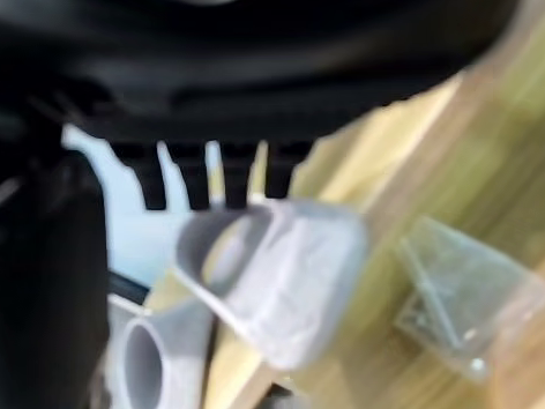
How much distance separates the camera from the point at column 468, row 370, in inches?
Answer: Roughly 11.0in.
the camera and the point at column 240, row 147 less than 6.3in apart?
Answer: Yes.
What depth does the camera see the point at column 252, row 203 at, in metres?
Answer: Roughly 0.226m.
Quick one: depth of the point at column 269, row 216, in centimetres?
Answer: Roughly 20.5cm.
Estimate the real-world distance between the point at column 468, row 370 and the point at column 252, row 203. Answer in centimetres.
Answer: Roughly 21.1cm.
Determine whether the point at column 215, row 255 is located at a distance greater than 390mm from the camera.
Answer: No.
